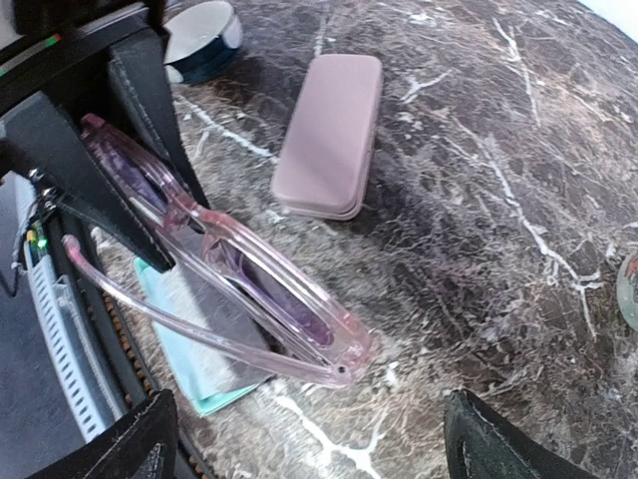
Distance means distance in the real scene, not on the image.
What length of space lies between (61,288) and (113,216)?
1.082 ft

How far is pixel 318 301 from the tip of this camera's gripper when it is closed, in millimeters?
36

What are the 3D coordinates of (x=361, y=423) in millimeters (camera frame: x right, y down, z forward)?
(38, 135, 226)

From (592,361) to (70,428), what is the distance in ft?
1.654

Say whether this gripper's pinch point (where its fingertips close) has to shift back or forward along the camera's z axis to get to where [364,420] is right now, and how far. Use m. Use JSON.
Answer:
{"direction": "forward", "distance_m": 0.133}

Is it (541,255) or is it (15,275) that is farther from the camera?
(15,275)

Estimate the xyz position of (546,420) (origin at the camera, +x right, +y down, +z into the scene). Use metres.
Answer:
(0.180, 0.136, 0.191)

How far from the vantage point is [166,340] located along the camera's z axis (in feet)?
0.851

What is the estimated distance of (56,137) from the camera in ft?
0.274

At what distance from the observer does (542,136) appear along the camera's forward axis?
0.259 meters

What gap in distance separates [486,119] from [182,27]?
0.353 metres

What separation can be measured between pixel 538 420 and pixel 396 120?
0.928ft

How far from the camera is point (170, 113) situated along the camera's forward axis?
0.362 ft

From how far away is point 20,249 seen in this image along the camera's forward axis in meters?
0.373

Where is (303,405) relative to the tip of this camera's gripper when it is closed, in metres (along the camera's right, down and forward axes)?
(-0.005, 0.074, 0.146)

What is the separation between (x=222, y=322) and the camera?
0.204 meters

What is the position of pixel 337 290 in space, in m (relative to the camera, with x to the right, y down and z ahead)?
(0.021, 0.039, 0.262)

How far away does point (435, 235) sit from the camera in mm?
257

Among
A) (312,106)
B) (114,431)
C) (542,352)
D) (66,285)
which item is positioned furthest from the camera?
(66,285)

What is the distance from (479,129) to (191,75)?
0.302 metres

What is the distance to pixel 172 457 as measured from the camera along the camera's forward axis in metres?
0.085

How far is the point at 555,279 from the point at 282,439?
249 millimetres

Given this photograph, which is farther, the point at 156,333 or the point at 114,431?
the point at 156,333

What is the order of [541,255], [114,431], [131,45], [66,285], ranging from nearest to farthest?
[114,431]
[131,45]
[541,255]
[66,285]

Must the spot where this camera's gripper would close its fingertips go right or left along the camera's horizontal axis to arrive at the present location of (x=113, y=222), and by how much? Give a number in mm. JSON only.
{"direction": "left", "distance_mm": 66}

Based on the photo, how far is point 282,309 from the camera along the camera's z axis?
0.339ft

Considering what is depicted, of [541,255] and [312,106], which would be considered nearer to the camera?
[541,255]
